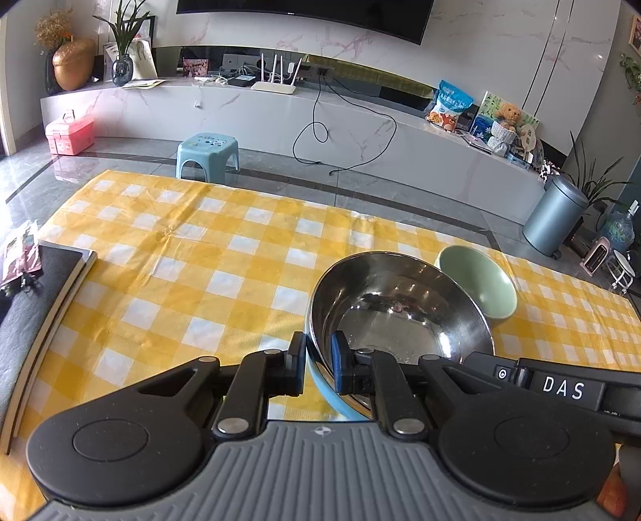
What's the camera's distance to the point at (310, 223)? The point at (310, 223) appears at a camera distance of 14.4 in.
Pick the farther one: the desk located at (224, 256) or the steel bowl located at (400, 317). Of the pair the desk located at (224, 256) and the steel bowl located at (400, 317), the one farther out is the desk.
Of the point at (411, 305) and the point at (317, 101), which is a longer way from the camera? Of the point at (411, 305) and the point at (317, 101), the more distant from the viewpoint is the point at (317, 101).
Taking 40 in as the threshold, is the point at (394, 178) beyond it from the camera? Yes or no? Yes
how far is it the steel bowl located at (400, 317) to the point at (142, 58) The direct distance between the steel bowl located at (400, 317) and the point at (142, 58) works out to 72.0 in.
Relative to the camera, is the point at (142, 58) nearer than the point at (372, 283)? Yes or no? No
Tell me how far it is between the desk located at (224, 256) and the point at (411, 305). Measured in 3D, the distance from the desk located at (224, 256) to the point at (411, 305) is 7.5 in.
